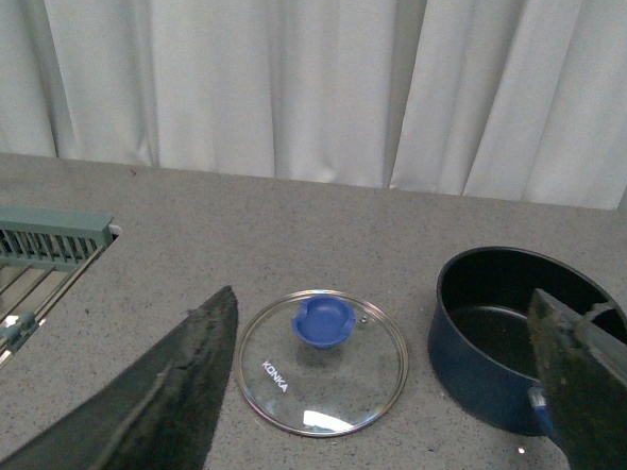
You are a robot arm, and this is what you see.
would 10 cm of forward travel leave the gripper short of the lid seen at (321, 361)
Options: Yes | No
Yes

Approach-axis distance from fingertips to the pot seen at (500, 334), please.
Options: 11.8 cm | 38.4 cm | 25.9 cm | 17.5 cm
25.9 cm

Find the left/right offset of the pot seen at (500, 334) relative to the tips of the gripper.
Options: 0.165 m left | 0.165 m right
0.165 m right

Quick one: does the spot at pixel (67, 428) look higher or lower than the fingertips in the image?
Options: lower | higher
lower

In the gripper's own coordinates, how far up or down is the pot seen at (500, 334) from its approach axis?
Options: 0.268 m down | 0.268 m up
0.268 m down

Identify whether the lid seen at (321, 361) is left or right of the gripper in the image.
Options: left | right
left

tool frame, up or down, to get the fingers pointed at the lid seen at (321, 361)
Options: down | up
down

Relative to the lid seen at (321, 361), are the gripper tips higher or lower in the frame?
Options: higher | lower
higher

